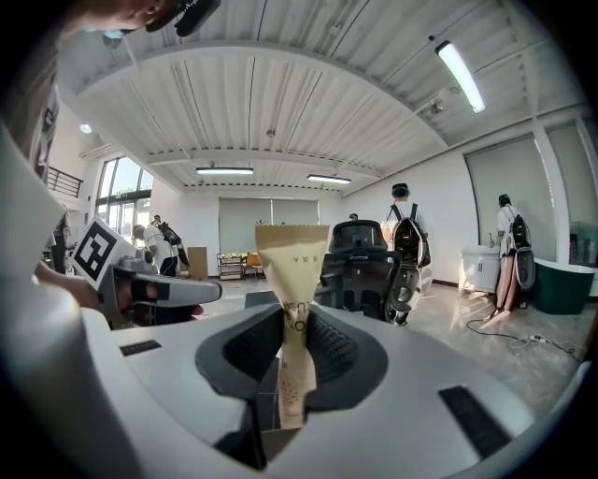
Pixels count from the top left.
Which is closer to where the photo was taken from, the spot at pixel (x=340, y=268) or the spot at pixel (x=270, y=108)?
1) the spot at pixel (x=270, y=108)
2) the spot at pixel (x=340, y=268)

2

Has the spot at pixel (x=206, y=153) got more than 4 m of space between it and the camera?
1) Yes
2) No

2

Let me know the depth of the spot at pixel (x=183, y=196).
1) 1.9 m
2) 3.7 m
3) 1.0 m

2

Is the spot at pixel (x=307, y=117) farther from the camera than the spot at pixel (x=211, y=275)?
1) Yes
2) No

2

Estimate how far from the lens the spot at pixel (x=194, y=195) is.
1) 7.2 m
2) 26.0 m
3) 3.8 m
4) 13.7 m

3

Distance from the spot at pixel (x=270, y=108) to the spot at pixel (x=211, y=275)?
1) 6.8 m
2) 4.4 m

2

